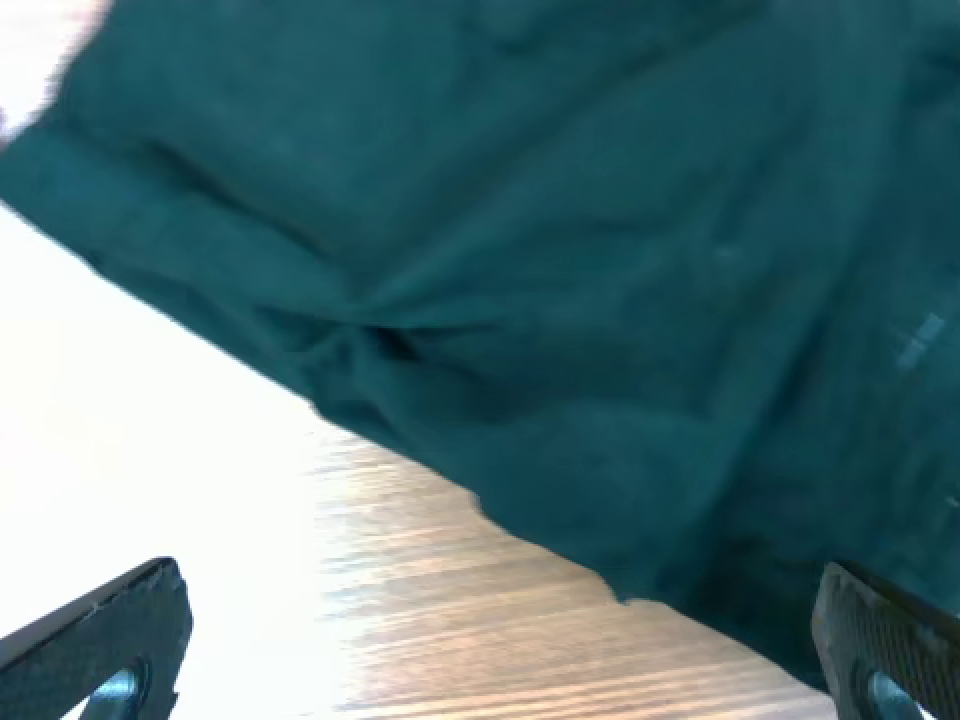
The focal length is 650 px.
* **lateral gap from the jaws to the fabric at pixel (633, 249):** right 2.2 inches
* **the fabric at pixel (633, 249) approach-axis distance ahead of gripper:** 8.2 inches
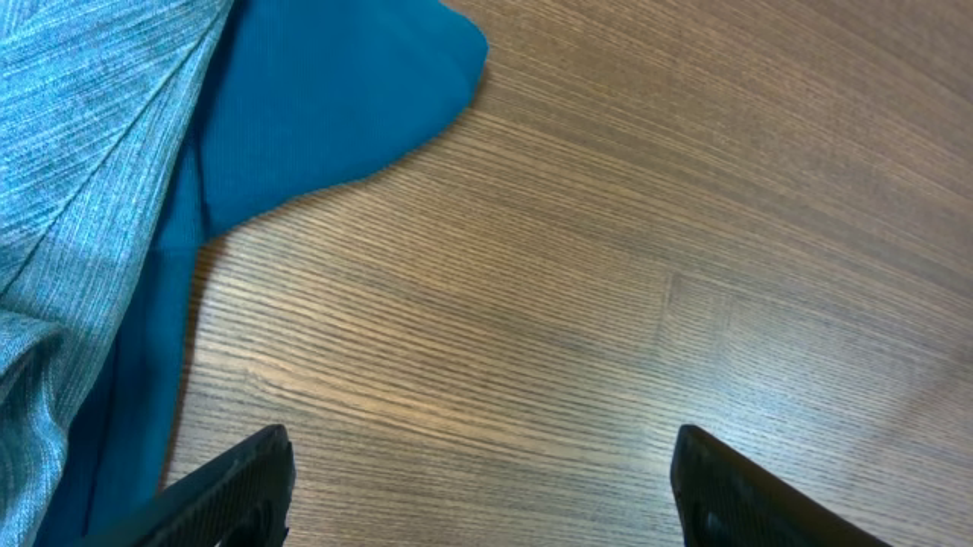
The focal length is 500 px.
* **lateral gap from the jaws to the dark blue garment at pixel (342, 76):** left 2.2 inches
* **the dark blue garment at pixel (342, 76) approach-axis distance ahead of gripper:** 5.2 inches
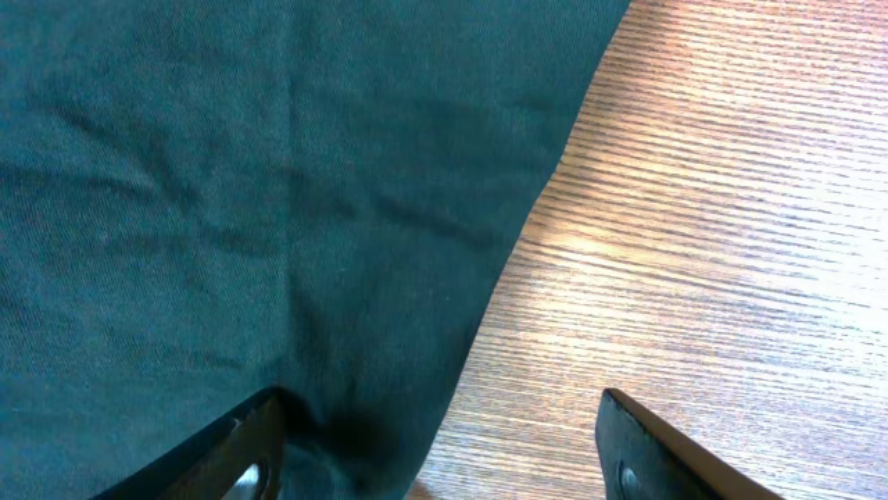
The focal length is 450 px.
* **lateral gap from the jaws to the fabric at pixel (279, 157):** left 1.3 inches
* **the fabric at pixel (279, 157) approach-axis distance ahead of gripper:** 0.9 inches
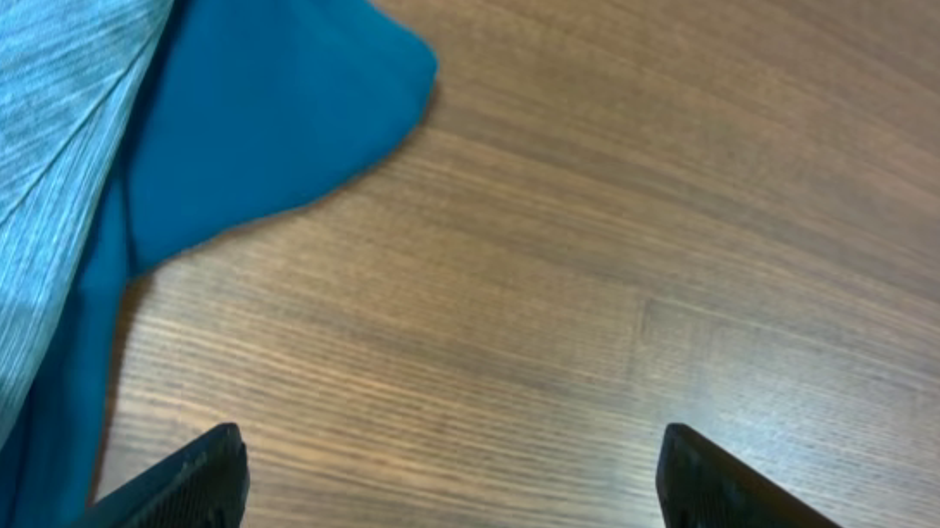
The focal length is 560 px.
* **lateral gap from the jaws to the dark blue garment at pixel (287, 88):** left 2.4 inches
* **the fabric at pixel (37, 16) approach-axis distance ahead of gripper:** 3.8 inches
